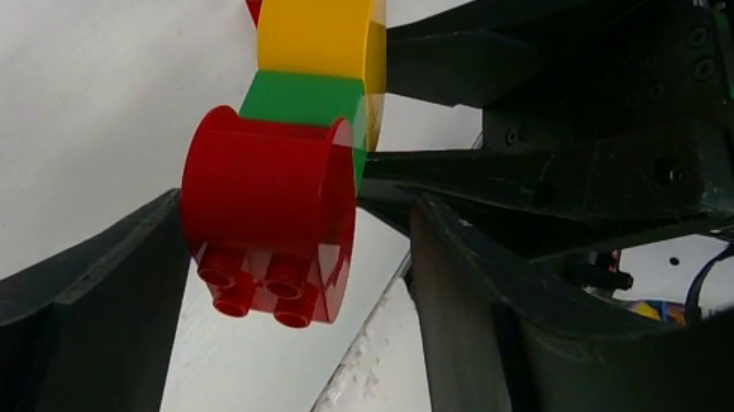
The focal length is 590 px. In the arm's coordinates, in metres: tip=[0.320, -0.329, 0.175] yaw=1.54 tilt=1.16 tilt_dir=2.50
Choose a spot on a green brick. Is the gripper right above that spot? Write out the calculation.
Green brick: pixel (282, 96)
Spot straight below the gripper: (17, 170)
Error right in the image ≈ 0.005 m
Error up in the image ≈ 0.027 m
Image right, in the arm's axes = (cos(yaw), sin(yaw)) = (cos(1.54), sin(1.54)) = (0.031, 1.000)
Image up, in the arm's axes = (-sin(yaw), cos(yaw)) = (-1.000, 0.031)
Move = error right × image right + error up × image up = 0.005 × (0.031, 1.000) + 0.027 × (-1.000, 0.031) = (-0.027, 0.006) m
Target = tip + move = (0.320, -0.329) + (-0.027, 0.006) = (0.293, -0.323) m
Length of the move = √((-0.027)² + 0.006²) = 0.028 m
Lined up (within 0.02 m)? 0.028 ≥ 0.02, so no
